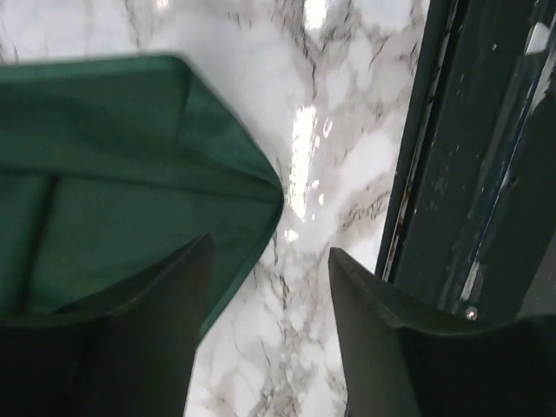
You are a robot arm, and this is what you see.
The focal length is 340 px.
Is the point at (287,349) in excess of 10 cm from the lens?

yes

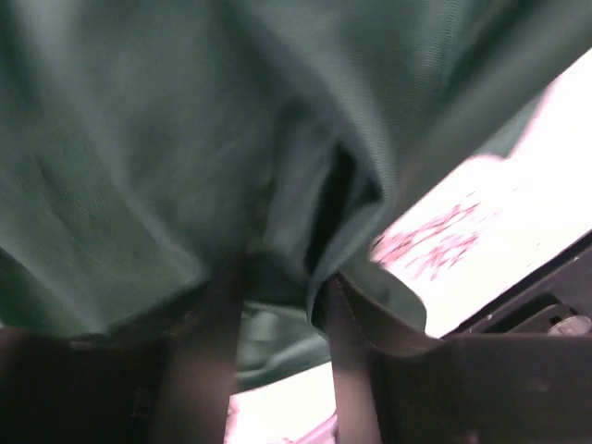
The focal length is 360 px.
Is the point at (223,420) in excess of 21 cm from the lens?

no

